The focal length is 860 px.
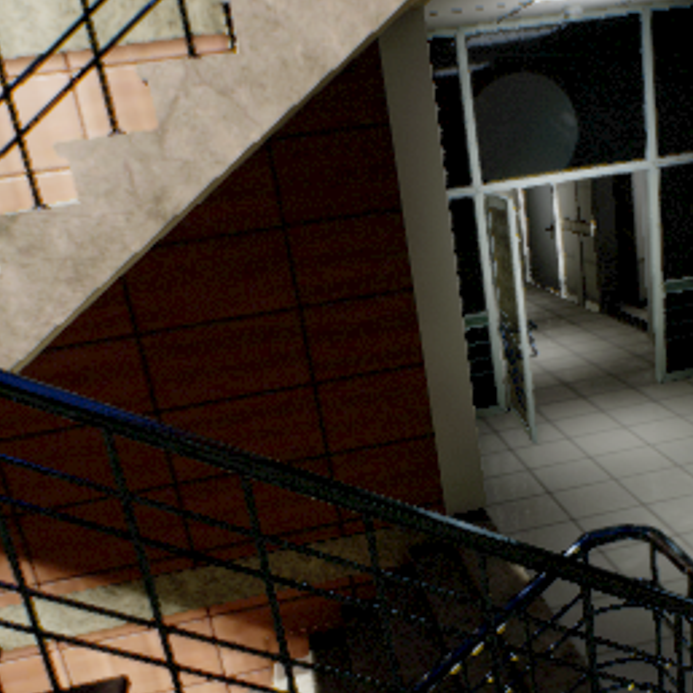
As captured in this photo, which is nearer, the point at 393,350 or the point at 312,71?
the point at 312,71

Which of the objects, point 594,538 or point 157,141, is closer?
point 157,141

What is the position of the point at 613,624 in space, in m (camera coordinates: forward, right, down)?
(4.22, 1.40, 1.46)

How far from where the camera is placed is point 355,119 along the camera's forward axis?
17.6ft

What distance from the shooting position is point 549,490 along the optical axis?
602 cm

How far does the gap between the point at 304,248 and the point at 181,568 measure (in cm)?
229

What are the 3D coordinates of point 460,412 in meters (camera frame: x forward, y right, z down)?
(5.77, 0.79, 0.47)

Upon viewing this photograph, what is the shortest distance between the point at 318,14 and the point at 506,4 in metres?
3.97

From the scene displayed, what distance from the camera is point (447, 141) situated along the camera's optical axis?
741cm

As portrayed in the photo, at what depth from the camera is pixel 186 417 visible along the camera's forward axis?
5.63m

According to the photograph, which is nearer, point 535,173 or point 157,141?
point 157,141

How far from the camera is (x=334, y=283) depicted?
5.55 metres

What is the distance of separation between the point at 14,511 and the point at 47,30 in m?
2.85

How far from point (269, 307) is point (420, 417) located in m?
1.23

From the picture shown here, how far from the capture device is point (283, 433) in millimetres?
5709

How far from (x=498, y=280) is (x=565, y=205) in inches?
196

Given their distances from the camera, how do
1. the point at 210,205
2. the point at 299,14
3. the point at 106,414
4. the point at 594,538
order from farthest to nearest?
the point at 210,205 > the point at 594,538 > the point at 299,14 > the point at 106,414

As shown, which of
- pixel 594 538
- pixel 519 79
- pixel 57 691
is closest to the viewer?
pixel 57 691

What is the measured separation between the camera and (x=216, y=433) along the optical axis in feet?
18.6

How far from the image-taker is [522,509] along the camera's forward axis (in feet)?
19.0

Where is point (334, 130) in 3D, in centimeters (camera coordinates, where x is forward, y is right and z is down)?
(538, -4, -126)

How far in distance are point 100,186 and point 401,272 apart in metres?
3.07

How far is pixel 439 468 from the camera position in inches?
230
